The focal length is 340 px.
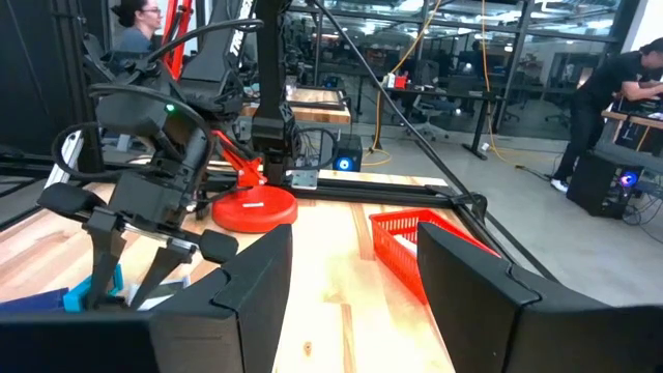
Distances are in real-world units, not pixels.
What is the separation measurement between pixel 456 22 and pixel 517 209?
2.42 meters

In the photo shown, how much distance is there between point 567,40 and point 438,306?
5.35 metres

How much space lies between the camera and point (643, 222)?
2.86m

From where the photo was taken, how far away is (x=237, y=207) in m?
0.56

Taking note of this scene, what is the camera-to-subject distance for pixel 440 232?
3.74 inches

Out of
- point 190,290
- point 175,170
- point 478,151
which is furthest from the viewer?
point 478,151

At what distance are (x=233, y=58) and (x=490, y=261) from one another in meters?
0.41

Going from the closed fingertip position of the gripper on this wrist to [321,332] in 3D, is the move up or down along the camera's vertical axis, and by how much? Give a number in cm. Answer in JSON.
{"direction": "down", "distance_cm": 13.9}

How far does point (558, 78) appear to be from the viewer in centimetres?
430.6

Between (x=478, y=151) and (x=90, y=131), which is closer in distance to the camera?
(x=90, y=131)

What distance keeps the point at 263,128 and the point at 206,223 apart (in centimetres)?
18.8

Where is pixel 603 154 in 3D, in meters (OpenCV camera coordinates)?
(2.431, -0.255, 2.966)

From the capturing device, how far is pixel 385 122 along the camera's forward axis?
4833 mm

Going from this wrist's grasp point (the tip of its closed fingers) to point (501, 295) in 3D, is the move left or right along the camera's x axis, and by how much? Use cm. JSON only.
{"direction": "right", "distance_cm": 2.2}

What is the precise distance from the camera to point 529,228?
2.58m

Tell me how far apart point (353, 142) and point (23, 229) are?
82.12 inches

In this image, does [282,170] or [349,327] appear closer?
[349,327]

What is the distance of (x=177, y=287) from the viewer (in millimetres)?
401

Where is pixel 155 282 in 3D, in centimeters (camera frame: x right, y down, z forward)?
(-17.2, 9.8, 33.4)

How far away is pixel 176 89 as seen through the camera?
0.33m

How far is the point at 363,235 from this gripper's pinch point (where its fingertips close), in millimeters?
461

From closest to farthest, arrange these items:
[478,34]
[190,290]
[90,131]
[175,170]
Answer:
[190,290], [175,170], [90,131], [478,34]

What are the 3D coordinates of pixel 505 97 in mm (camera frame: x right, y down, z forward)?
(2193, -1071, 4197)

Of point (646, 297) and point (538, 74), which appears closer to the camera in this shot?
point (646, 297)

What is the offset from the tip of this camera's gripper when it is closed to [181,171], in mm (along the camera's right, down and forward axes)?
(-163, -31, 241)

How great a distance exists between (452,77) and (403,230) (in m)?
4.13

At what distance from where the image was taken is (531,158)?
4399mm
